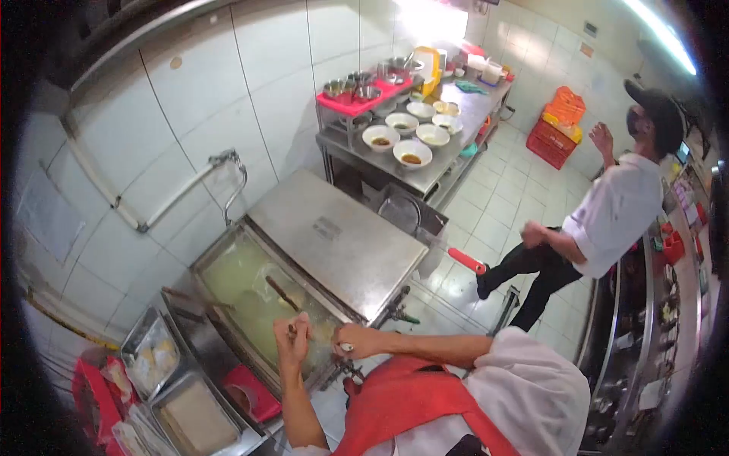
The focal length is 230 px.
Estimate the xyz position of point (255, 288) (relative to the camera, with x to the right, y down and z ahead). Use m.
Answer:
(-0.381, 0.222, 0.683)

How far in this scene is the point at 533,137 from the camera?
2292mm

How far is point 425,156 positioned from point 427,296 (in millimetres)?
980

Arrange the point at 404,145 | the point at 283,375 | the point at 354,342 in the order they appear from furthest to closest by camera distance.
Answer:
the point at 404,145, the point at 354,342, the point at 283,375

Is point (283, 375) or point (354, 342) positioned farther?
point (354, 342)

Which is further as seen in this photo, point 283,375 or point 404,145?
point 404,145

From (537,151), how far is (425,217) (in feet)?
8.407

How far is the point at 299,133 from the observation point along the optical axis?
0.981m

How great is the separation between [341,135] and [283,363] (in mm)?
922

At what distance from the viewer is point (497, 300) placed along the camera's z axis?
1419 mm

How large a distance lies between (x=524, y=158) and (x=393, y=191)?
7.431ft

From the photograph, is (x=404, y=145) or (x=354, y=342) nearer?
(x=354, y=342)

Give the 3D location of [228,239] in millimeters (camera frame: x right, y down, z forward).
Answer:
(-534, 69, 764)

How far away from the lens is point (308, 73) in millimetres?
819

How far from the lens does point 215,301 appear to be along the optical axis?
65.9 centimetres

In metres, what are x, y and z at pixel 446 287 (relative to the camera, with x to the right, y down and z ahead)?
(0.532, 0.460, 1.523)

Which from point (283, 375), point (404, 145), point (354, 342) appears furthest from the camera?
point (404, 145)

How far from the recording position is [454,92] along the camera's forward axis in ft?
4.408

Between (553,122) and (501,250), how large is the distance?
1.755 m

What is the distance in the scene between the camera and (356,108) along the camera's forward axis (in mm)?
915

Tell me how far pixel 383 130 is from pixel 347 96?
23.0cm

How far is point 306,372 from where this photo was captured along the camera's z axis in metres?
0.598

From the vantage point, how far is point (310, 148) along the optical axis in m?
1.084
